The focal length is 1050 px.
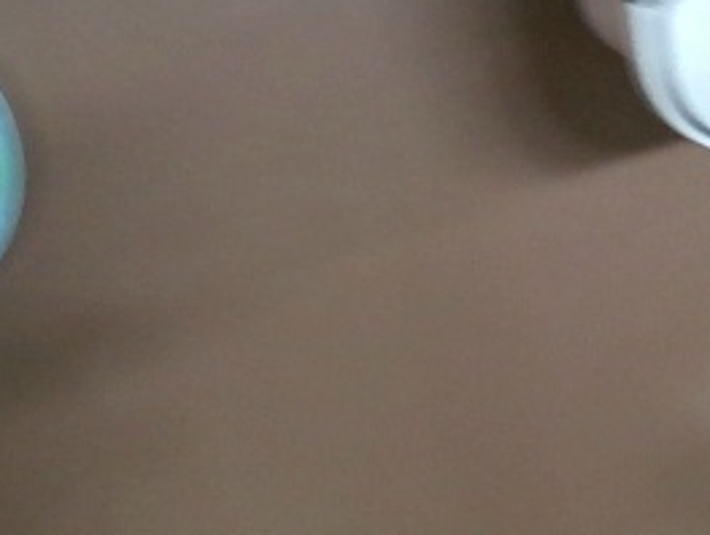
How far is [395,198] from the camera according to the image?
0.620 metres

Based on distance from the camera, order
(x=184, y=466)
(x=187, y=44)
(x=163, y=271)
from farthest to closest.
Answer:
(x=184, y=466) > (x=163, y=271) > (x=187, y=44)

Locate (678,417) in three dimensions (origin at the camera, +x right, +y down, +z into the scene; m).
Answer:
(0.220, 0.102, 0.715)

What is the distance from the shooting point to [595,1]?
550 millimetres

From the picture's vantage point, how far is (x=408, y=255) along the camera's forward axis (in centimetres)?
63.4

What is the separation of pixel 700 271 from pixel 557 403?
12.6 centimetres

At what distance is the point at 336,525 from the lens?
27.29 inches

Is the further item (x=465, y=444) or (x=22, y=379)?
(x=465, y=444)

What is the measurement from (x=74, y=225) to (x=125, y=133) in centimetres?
6.1

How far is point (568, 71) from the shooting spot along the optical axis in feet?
2.010

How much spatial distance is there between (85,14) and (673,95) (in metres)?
0.303

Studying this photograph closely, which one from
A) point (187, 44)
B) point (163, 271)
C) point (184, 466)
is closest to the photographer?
point (187, 44)

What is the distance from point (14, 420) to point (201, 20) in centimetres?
26.2

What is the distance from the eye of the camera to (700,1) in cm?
45.0

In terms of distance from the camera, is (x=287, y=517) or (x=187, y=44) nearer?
(x=187, y=44)

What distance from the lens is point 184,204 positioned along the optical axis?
59.7 cm

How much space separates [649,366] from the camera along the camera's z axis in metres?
0.696

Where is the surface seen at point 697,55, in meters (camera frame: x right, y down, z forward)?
(0.151, -0.094, 0.459)

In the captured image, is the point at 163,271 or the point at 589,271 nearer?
the point at 163,271

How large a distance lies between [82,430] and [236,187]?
0.177m

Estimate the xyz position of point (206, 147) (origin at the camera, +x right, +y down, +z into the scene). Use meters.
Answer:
(-0.084, -0.068, 0.587)

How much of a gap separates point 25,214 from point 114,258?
55 millimetres

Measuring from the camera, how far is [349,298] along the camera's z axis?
0.637 m
